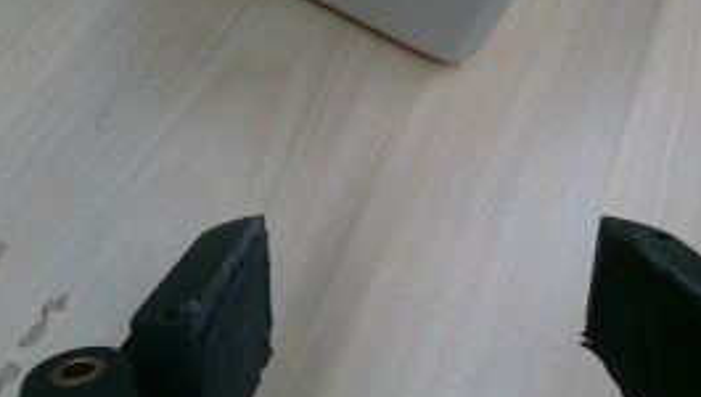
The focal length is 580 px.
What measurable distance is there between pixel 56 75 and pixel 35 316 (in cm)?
8.5

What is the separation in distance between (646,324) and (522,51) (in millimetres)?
180

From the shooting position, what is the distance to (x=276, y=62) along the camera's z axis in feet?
0.731

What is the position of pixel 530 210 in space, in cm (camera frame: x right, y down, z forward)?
(6.9, 0.5, 21.6)

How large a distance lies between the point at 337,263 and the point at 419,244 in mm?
30

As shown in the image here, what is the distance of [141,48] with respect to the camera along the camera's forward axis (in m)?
0.217

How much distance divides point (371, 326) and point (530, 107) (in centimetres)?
11.2

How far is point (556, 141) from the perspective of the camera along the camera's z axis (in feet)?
0.751

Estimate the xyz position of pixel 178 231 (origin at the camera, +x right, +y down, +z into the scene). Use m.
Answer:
(-0.057, 0.011, 0.195)

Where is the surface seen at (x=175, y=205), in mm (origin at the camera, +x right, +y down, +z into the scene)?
(-59, 2, 198)

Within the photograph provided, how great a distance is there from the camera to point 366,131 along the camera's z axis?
0.218 m

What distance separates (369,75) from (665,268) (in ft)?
0.533

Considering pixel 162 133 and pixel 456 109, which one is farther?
pixel 456 109

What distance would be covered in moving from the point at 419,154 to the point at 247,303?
0.463 feet

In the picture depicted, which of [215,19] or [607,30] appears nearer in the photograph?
[215,19]

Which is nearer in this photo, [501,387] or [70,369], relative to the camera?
[70,369]

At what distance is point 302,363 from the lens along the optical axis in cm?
18.6

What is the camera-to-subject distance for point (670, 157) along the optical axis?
0.234m

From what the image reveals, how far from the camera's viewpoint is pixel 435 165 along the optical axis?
21.7 cm

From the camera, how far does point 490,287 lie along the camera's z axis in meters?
0.204

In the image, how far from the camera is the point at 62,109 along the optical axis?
204 mm

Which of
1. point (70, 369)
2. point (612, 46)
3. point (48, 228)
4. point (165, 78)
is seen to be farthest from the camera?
point (612, 46)

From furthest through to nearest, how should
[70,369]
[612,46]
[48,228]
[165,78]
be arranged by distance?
[612,46] → [165,78] → [48,228] → [70,369]
